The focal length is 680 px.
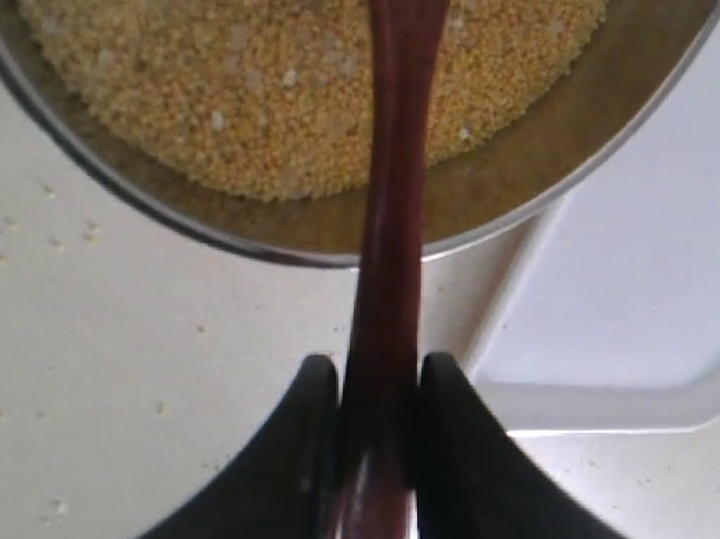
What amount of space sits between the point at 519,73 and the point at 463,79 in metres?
0.01

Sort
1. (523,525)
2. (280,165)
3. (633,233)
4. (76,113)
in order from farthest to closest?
(633,233) > (280,165) > (76,113) > (523,525)

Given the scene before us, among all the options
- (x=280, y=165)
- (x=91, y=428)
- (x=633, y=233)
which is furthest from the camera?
(x=633, y=233)

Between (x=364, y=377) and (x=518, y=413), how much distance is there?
7.79 inches

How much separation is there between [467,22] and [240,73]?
0.05m

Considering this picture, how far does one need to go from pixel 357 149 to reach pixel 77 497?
0.16 m

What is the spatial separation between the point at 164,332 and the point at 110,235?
1.45 inches

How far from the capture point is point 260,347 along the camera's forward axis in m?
0.22

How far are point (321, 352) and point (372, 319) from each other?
0.422 feet

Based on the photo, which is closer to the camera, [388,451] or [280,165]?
[388,451]

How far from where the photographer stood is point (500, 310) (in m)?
0.25

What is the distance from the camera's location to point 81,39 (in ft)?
0.34

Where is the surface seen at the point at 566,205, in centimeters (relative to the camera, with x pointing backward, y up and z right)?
(-23.7, 2.3, 7.3)

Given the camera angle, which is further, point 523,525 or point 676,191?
point 676,191

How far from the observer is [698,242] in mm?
286

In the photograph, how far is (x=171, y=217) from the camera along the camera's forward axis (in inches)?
4.33

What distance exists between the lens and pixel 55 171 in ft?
0.54

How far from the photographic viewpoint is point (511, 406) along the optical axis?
0.938ft

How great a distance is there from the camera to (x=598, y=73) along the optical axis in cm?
14.6

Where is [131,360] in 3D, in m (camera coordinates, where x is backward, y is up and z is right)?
(-0.204, -0.027, -0.067)

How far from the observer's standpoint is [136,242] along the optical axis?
0.18 metres

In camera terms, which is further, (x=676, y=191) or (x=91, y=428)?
(x=676, y=191)

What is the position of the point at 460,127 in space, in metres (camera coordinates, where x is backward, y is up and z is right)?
(-0.148, 0.031, 0.022)
